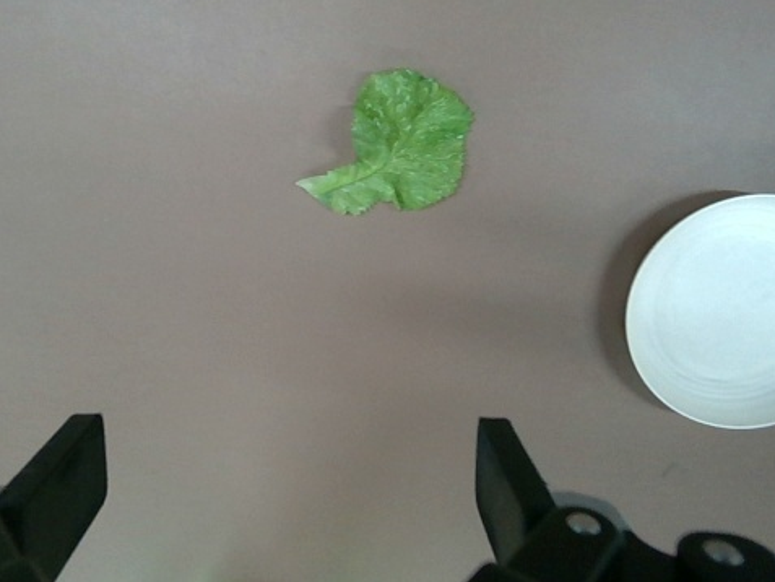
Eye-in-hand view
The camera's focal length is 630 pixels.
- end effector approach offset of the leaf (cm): 42.4
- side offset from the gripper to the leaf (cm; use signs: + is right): 8.6
